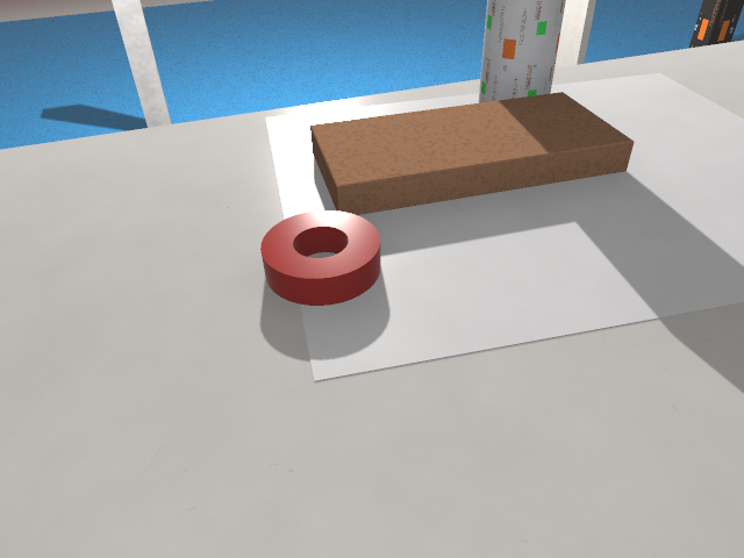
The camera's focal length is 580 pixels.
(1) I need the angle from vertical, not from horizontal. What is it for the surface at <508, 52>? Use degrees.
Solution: 0°
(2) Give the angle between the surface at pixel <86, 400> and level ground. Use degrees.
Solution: 0°
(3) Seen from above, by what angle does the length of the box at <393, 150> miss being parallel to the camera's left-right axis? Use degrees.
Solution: 15°
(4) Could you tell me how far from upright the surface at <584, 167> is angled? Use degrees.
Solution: 0°
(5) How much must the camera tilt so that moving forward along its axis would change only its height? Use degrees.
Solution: 52°
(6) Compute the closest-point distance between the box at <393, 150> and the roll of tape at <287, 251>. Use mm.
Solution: 20 millimeters
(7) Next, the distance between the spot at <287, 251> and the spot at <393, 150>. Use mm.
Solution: 129 millimeters
